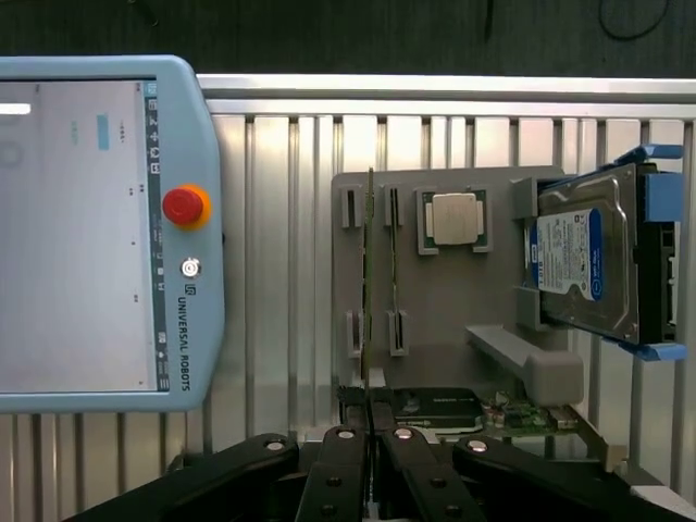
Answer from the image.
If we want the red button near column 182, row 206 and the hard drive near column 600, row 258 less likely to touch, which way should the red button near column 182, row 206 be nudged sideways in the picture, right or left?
left
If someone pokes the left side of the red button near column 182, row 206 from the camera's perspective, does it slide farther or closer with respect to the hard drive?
closer
